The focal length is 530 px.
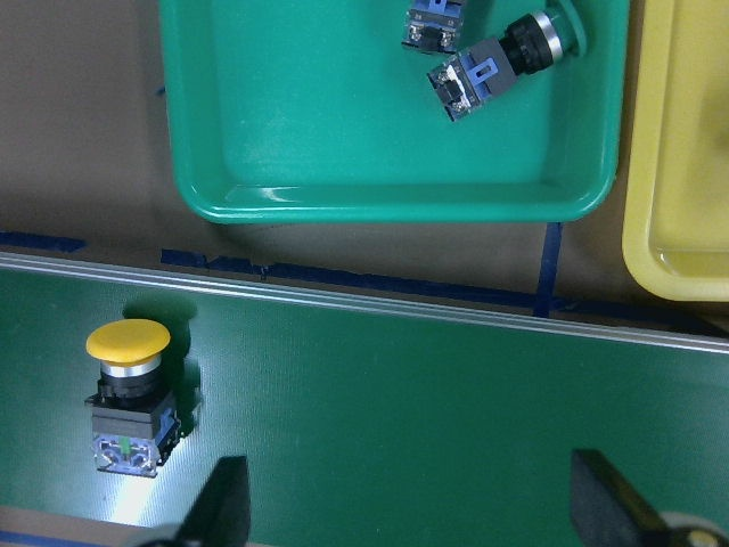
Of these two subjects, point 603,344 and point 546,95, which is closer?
point 603,344

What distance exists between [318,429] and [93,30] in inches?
10.68

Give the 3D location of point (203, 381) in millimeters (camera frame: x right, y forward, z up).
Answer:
(-90, 291, -59)

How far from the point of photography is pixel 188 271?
0.346 metres

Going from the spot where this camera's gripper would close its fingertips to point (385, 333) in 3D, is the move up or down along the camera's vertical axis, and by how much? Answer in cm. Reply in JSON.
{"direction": "up", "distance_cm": 2.7}

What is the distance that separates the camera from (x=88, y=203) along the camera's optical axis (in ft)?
1.124

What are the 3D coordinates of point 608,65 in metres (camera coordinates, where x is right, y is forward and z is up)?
(0.128, 0.280, 0.110)

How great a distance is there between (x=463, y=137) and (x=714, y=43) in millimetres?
147

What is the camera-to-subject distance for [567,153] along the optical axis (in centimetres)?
30.9

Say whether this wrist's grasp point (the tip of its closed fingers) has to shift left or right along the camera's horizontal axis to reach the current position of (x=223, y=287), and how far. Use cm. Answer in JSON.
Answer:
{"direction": "left", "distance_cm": 8.7}

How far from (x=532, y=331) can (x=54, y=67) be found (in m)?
0.322

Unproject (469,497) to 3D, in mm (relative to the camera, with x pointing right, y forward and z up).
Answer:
(57, 292, -123)

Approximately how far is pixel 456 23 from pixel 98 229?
254mm

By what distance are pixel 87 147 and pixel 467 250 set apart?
0.248 m

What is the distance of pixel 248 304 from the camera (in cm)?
28.0

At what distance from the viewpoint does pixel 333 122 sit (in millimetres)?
318

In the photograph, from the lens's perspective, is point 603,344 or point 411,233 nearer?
point 603,344

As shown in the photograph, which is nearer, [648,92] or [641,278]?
[648,92]

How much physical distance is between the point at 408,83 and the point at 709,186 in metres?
0.187

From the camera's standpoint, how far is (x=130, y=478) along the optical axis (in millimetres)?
306

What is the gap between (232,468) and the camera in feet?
0.442

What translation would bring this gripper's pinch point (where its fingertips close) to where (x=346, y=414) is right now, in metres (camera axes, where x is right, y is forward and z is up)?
(-0.023, 0.127, -0.019)

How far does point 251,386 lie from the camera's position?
289 millimetres

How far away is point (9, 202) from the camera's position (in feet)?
1.135

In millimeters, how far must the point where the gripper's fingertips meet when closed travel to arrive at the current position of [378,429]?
131
